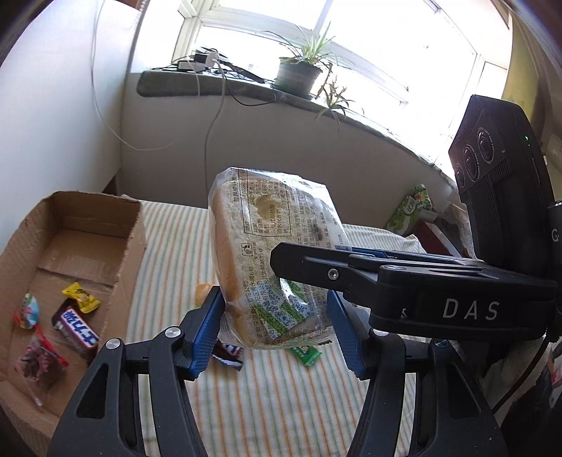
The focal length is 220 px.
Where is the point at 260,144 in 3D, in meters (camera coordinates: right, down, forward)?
(-0.049, -0.265, 0.604)

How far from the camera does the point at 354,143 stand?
0.665 meters

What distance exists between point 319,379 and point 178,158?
642 mm

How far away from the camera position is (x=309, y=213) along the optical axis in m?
0.135

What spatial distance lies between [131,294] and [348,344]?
0.212 metres

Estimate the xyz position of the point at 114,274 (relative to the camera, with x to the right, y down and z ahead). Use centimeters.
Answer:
(-18.3, 4.6, 19.1)

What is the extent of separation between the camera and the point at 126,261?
0.513ft

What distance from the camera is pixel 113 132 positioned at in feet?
1.414

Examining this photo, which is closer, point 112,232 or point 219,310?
point 219,310

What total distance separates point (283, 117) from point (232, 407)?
648mm

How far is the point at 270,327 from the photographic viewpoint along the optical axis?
102 millimetres

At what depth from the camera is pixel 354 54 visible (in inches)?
39.25

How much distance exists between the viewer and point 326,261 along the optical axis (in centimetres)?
9.3

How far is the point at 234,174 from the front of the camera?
126 millimetres

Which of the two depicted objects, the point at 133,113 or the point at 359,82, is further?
the point at 359,82

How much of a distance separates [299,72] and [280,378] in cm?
69.6

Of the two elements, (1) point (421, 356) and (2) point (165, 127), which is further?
(2) point (165, 127)

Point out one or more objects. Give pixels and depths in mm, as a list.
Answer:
- bagged bread (270, 267): 112 mm
- cardboard box (130, 243): 165 mm
